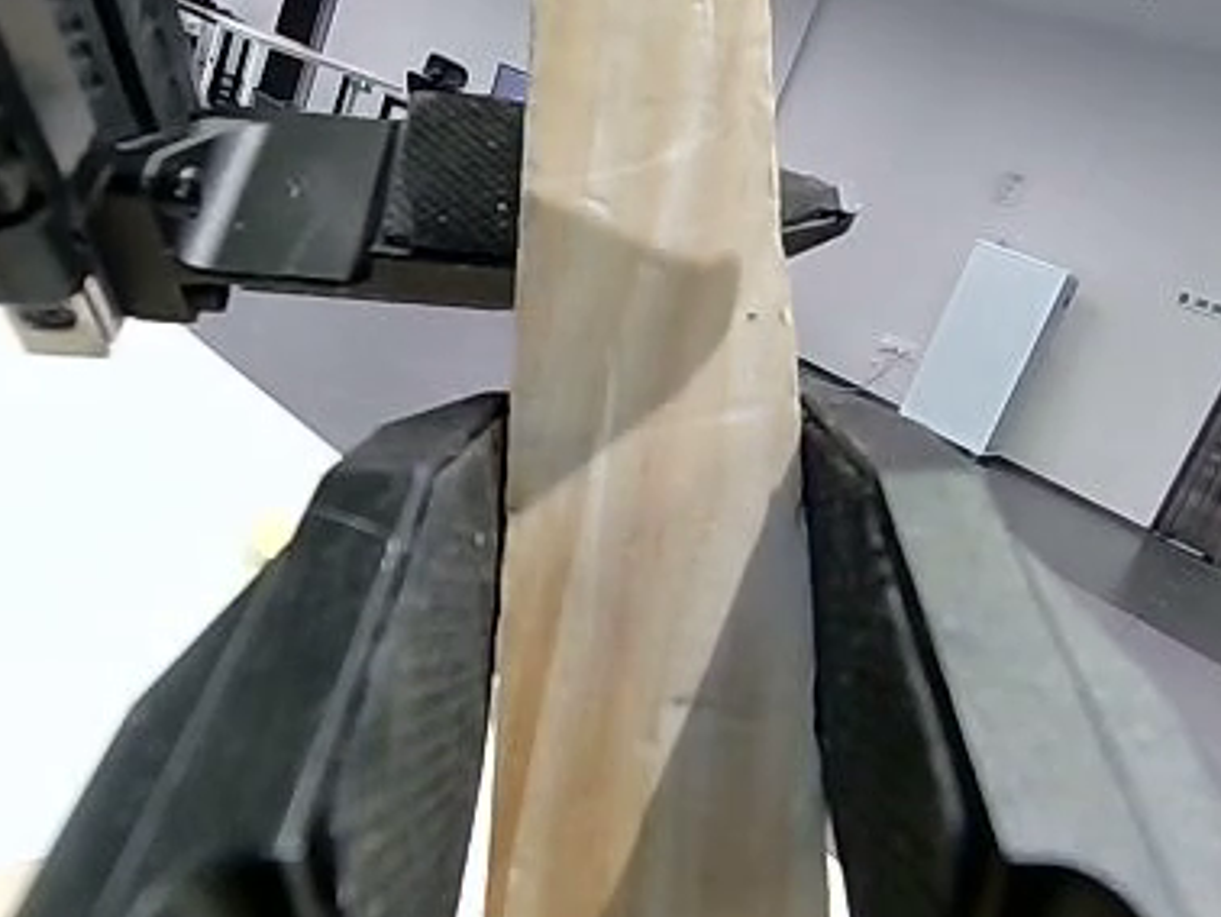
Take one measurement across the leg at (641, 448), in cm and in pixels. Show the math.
True size ≈ 2.8 cm
Edge pixels: (508, 448), (799, 448)
Size in the image = 799 - 508 = 291 px
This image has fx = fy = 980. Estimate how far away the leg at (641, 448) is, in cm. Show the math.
Distance from the camera = focal length * true size / size in the image = 980 * 2.8 / 291 = 9.4 cm
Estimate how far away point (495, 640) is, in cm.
9.1
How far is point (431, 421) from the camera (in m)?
0.091
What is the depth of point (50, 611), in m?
0.393
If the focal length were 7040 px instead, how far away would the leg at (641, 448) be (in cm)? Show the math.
Distance from the camera = focal length * true size / size in the image = 7040 * 2.8 / 291 = 67.7 cm
